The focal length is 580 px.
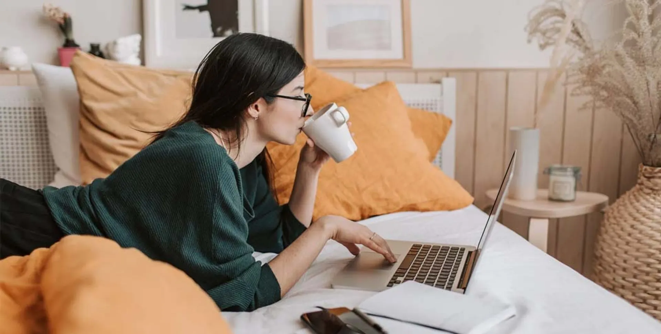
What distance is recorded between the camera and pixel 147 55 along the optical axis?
6.92 ft

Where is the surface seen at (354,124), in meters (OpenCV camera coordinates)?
(0.07, -0.13, 1.77)

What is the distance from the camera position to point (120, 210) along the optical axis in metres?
1.07

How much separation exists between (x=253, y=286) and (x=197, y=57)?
1341mm

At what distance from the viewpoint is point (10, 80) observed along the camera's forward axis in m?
2.00

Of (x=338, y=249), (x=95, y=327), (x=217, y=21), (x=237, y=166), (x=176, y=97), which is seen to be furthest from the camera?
(x=217, y=21)

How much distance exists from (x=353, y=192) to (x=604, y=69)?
2.84 ft

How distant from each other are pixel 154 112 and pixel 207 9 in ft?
1.89

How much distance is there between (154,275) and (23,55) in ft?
5.47

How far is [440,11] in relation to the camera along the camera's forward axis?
225 cm

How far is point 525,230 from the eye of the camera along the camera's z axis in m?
2.39

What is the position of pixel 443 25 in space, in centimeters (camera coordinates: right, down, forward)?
(44, -55, 225)

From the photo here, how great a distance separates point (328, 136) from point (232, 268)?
0.46 meters

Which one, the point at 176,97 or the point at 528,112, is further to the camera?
the point at 528,112

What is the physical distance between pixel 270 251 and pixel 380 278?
1.42ft

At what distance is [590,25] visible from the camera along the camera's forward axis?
2268mm

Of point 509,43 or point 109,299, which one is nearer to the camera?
point 109,299

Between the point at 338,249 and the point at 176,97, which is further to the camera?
the point at 176,97

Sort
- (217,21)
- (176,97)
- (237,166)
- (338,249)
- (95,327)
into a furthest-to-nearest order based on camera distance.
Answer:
(217,21) → (176,97) → (338,249) → (237,166) → (95,327)

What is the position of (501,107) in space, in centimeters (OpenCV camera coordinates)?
(67, -23, 227)

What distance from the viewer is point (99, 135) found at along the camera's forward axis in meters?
1.74

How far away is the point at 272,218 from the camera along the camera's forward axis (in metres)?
1.49

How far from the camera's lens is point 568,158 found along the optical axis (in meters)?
2.32
